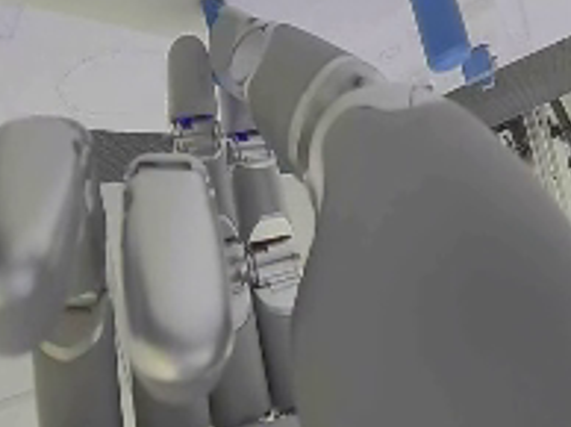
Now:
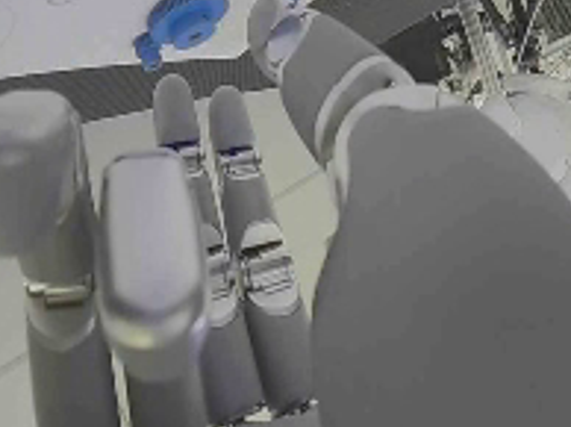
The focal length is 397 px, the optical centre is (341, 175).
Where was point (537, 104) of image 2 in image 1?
out of view
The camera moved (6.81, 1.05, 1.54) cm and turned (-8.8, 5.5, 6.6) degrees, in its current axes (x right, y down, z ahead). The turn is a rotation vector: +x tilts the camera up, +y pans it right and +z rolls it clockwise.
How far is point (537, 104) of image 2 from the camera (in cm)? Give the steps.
In image 1: out of view, so can't triangulate
Depth ≈ 38.0 cm
